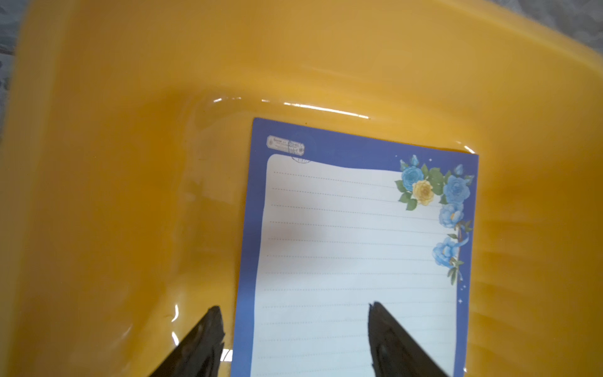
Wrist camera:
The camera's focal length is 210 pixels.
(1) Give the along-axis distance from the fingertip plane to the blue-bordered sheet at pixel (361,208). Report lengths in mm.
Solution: 54
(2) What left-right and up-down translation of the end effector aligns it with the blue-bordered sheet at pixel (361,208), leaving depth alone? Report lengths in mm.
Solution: 42 to the right, 18 up
